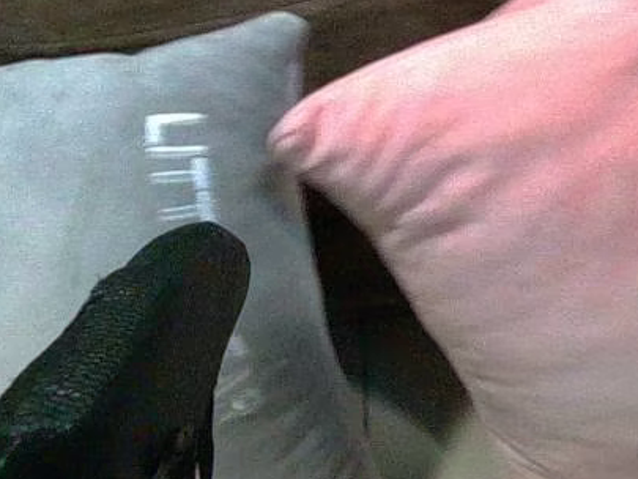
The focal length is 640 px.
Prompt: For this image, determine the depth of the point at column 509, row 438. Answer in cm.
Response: 40.7

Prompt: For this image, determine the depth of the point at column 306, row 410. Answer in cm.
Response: 37.3

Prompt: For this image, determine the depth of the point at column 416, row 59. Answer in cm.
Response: 26.5

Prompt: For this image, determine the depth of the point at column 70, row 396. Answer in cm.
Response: 6.4

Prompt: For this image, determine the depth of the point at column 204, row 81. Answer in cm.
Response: 29.4

